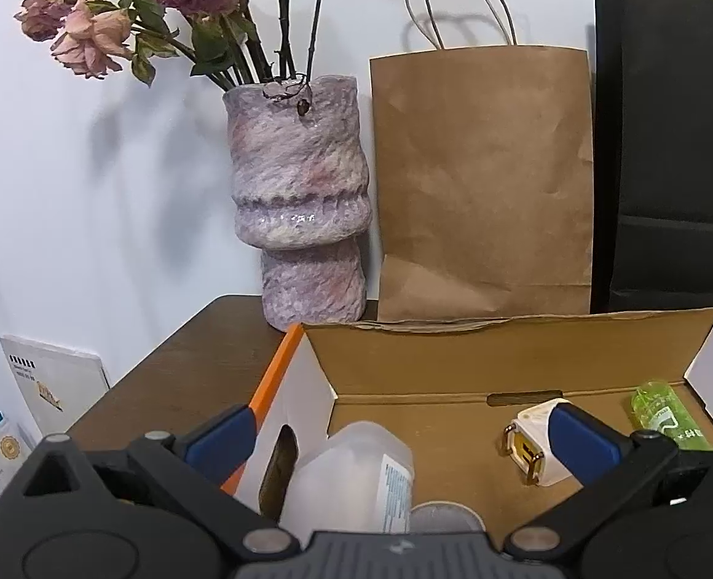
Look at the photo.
Question: how much further is pixel (37, 357) than pixel (616, 481) from the cam
Answer: 76.6 centimeters

Question: How far apart, point to point, are pixel (37, 357) and pixel (498, 417)?
Answer: 97.6 centimeters

Question: Estimate the camera's range to pixel (632, 185).
Answer: 30.9 centimeters

Question: At what distance from the camera does pixel (498, 417) appear?
Answer: 30.8 centimeters

Question: Quick check: how far is pixel (260, 408) from pixel (535, 363)?
Answer: 19.8 centimeters

Question: How far from the camera would you say pixel (51, 476) is?
Answer: 7.8 centimeters

